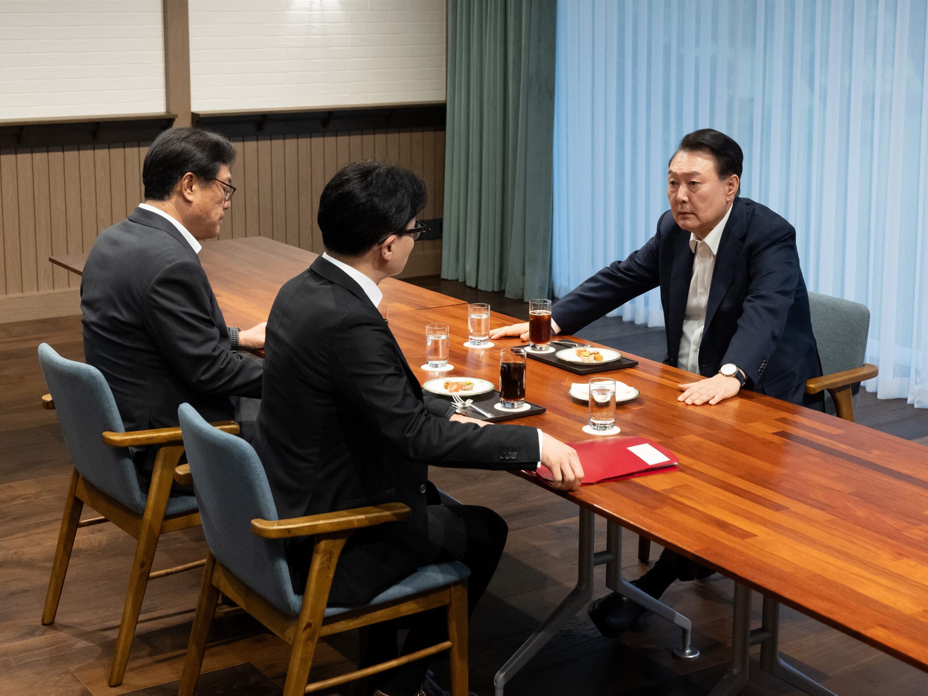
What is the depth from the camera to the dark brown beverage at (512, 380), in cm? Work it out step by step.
Opposite edges: (513, 362), (512, 403)
Actual size across the view: about 10.1 cm
Size in the image = sqrt((513 - 512)^2 + (403 - 362)^2) = 41 px
Focal length: about 1080 px
Depth = focal length * actual size / size in the image = 1080 * 10.1 / 41 = 266.0 cm
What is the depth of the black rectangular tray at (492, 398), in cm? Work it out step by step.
Opposite edges: (461, 397), (545, 411)
Actual size across the view: about 20.8 cm
Size in the image = sqrt((545 - 461)^2 + (411 - 397)^2) = 85 px
Depth = focal length * actual size / size in the image = 1080 * 20.8 / 85 = 264.3 cm
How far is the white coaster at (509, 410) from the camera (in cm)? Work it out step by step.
Opposite edges: (494, 407), (530, 407)
Actual size across the view: about 9.0 cm
Size in the image = 530 - 494 = 36 px
Depth = focal length * actual size / size in the image = 1080 * 9.0 / 36 = 270.0 cm
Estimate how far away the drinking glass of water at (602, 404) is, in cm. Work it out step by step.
Opposite edges: (602, 377), (602, 431)
Actual size across the view: about 12.6 cm
Size in the image = 431 - 377 = 54 px
Depth = focal length * actual size / size in the image = 1080 * 12.6 / 54 = 252.0 cm
